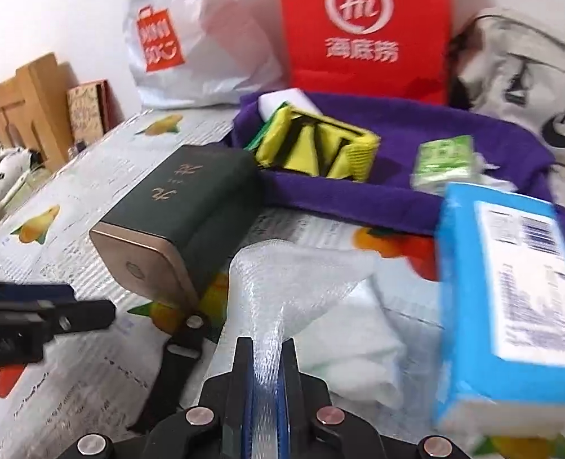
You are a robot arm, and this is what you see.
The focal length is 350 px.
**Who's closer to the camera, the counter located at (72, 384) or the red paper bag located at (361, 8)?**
the counter

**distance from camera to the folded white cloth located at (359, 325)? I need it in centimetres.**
17.5 cm

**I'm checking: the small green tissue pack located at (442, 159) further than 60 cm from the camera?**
no

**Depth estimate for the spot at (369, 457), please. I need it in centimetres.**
5.8 cm

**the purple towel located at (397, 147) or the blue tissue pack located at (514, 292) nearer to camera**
the blue tissue pack

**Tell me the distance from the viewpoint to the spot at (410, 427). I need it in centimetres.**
15.9 cm

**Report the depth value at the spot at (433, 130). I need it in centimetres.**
39.3 cm

